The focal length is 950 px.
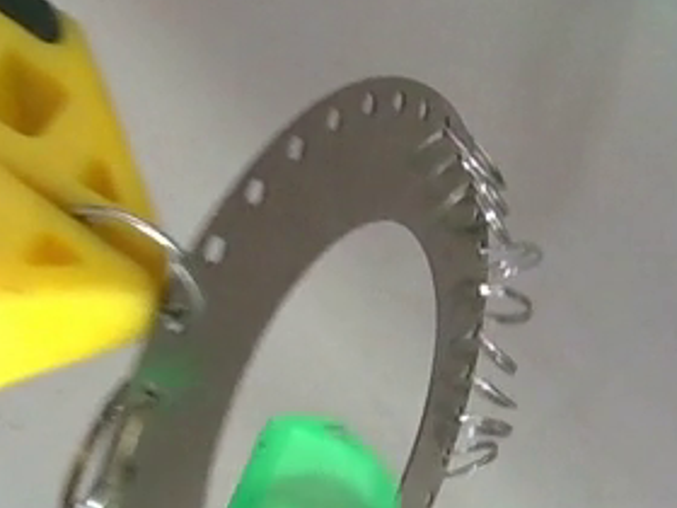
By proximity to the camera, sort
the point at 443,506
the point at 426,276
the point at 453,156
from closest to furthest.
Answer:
the point at 453,156
the point at 443,506
the point at 426,276

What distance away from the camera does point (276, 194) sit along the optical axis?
0.146 metres

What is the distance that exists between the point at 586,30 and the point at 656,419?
15.7 centimetres

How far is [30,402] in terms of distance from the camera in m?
0.354

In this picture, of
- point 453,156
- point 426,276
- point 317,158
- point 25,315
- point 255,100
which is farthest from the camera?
point 255,100

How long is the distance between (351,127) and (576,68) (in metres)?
0.228

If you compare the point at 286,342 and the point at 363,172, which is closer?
the point at 363,172

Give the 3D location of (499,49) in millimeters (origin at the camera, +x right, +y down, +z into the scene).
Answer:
(63, -81, 379)

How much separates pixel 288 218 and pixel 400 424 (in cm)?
17.7

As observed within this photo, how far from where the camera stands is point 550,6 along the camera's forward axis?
38.2cm

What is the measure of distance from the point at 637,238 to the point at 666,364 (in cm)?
4.6

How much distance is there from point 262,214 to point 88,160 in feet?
0.100

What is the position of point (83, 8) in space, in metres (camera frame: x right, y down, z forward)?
(-0.124, -0.120, 0.456)

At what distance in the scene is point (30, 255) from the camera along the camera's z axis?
11.5 cm

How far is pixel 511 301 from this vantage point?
32.4cm

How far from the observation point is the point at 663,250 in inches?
12.61

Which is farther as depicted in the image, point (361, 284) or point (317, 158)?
point (361, 284)

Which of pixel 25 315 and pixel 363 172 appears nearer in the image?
pixel 25 315

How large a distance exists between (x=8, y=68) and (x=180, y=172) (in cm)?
26.6

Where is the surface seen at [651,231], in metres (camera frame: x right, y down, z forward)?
(0.104, -0.008, 0.325)

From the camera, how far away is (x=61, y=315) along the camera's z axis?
117 mm

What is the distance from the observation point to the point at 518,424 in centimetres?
30.4

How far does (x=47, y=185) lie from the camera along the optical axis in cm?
11.8
